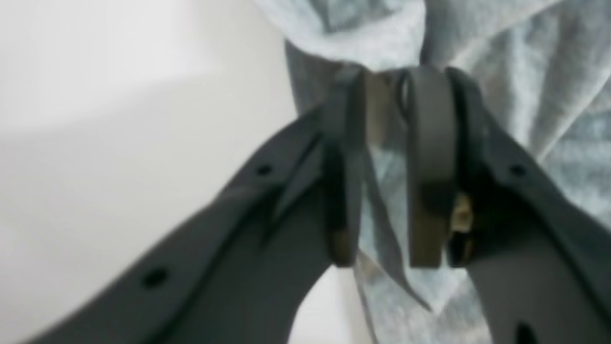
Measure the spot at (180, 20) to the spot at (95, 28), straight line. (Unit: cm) The distance is about 3.6 cm.
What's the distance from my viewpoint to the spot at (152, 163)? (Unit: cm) That's 20.3 cm.
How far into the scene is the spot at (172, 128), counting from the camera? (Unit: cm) The camera is 19.3 cm from the spot at (172, 128).
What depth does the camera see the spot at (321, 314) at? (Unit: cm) 20.5 cm.
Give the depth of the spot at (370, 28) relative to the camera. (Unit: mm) The spot at (370, 28) sits about 128 mm away.
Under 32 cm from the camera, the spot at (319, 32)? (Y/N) Y
